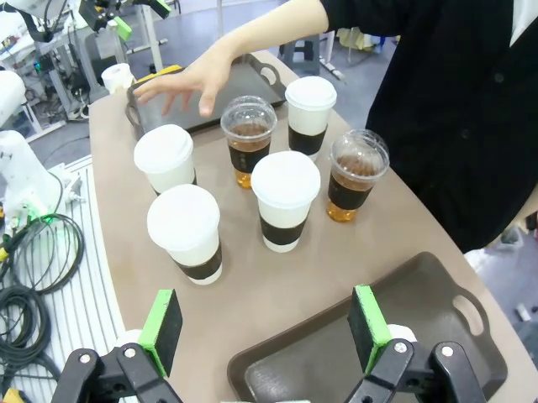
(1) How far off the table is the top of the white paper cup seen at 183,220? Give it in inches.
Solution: 6.6in.
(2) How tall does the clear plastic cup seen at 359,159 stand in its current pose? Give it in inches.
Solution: 6.8in.
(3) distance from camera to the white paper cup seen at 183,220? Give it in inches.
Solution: 13.5in.
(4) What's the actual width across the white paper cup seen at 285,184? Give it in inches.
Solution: 3.1in.
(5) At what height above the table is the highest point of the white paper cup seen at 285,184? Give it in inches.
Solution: 6.6in.
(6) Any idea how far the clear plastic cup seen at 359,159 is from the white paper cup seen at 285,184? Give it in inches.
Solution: 4.6in.
